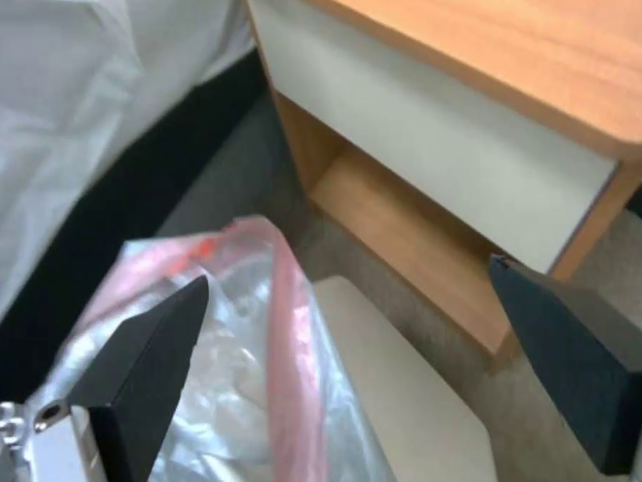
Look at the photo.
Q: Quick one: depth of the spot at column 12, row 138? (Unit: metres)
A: Depth: 0.297 metres.
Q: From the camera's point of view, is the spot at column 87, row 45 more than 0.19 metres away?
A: Yes
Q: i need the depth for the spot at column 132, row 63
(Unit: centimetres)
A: Close to 32.3 centimetres.
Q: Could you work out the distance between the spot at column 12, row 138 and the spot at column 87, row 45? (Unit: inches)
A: My estimate is 3.5 inches.
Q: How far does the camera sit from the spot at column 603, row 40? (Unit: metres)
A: 0.200 metres or so.
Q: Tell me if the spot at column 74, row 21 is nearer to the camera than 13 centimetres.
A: No
